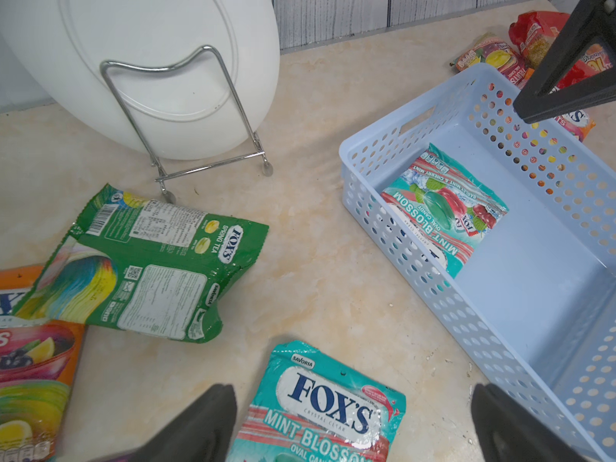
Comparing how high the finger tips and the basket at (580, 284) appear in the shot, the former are lower.
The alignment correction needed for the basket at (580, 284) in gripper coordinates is 29.3 cm right and 9.9 cm down.
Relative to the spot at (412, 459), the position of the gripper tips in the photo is higher.
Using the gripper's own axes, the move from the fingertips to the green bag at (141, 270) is 19.4 cm left, 4.3 cm down and 14.5 cm forward.
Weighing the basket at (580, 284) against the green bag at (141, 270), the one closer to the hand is the green bag.
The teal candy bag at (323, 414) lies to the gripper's left.
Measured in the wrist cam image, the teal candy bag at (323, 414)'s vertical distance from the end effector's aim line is 13.9 cm down.
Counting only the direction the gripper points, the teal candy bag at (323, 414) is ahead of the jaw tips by 7.7 cm.
